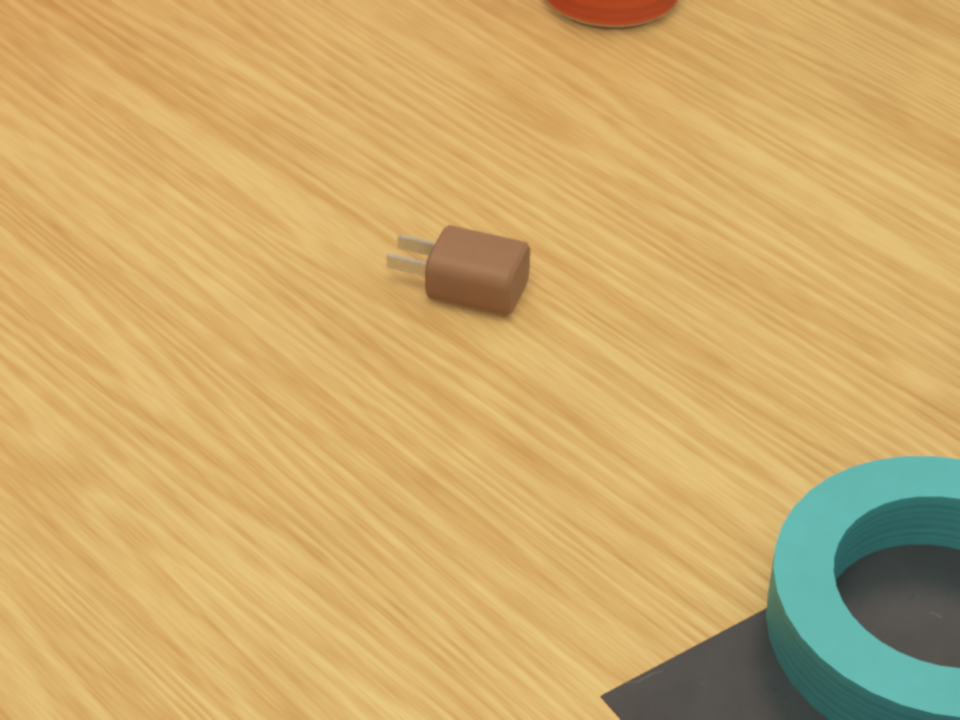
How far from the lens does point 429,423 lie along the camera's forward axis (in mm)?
783

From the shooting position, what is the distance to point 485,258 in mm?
820

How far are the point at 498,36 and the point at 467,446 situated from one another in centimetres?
27.0

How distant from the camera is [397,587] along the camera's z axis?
2.372ft

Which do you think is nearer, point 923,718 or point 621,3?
point 923,718

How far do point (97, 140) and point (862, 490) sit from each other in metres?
0.375

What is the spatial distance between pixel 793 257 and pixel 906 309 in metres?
0.052

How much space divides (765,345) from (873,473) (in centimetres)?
10.1

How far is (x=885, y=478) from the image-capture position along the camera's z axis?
730mm

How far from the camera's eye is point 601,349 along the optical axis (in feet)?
2.675

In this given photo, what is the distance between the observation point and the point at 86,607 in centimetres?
71.4

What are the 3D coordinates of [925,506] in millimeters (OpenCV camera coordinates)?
(153, 50, 728)

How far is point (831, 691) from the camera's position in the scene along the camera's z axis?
674 millimetres

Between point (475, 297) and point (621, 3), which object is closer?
point (475, 297)

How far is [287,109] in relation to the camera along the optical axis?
930 millimetres

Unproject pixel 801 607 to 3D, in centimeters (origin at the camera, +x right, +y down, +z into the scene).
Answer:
(10.4, 8.0, 68.6)

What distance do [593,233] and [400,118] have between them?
113mm

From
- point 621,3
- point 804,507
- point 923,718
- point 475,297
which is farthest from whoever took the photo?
point 621,3

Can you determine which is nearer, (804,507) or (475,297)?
(804,507)

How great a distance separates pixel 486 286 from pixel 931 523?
19.4 centimetres

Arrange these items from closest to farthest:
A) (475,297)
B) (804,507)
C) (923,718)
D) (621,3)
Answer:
(923,718)
(804,507)
(475,297)
(621,3)

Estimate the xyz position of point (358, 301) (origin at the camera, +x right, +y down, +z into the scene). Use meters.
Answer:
(-0.048, -0.023, 0.834)

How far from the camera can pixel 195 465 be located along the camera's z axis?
76.5 cm
